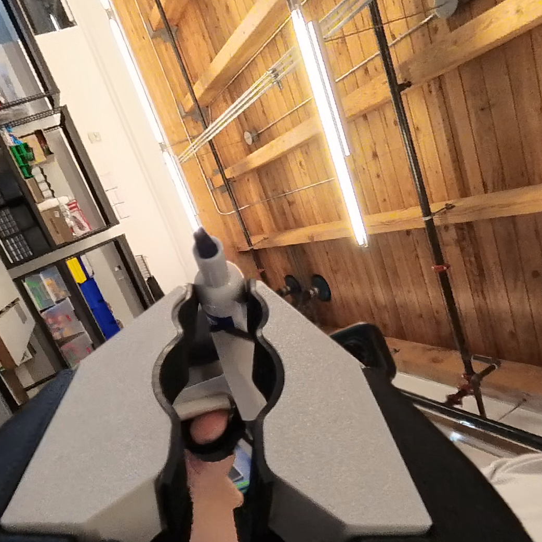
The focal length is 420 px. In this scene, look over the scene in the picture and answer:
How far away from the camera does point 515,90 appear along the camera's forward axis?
248.6 centimetres

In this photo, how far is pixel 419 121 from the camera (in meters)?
3.02

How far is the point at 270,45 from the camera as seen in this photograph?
3.97 m

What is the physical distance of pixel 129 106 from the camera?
5.07 metres

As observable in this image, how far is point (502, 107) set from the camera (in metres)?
2.57

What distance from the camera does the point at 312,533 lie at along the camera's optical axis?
0.06 m

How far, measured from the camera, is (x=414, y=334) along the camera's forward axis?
3.82 metres

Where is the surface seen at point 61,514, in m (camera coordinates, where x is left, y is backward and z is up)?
(0.033, -0.057, -0.038)

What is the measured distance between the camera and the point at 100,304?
4415 mm

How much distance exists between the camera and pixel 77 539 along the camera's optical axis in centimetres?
5.5
